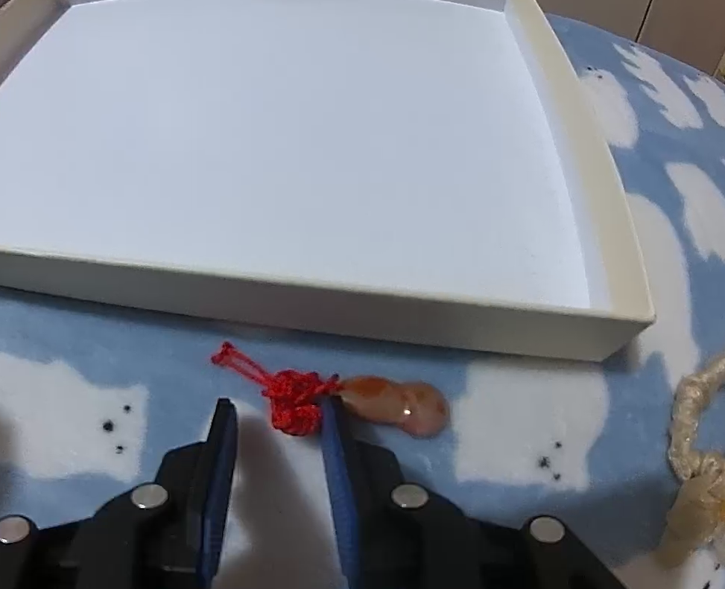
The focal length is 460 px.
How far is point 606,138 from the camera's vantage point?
20.0 cm

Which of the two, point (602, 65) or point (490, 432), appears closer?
point (490, 432)

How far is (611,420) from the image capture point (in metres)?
0.137

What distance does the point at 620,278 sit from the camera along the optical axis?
13.6cm

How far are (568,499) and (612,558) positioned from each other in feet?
0.095

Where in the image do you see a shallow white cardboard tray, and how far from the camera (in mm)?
(245, 286), 114 mm

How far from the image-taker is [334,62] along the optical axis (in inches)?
8.13

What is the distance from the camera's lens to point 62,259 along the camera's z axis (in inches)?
4.26

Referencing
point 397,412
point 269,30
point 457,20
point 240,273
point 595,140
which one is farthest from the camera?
point 457,20

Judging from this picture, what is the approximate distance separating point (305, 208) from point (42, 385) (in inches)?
4.44

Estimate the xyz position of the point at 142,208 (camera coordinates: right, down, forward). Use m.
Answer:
(-0.083, -0.033, 0.158)

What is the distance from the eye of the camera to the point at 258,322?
0.136 m

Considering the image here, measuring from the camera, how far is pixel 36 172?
16.3 centimetres

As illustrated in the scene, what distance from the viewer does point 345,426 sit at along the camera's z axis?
0.345 feet

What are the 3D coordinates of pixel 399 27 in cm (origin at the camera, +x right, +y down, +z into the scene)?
(2.7, -14.9, 22.7)

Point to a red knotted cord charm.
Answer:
(298, 394)

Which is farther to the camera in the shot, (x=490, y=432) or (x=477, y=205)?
(x=477, y=205)

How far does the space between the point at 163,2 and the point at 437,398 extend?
0.284m

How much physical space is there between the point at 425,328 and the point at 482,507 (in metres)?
0.056
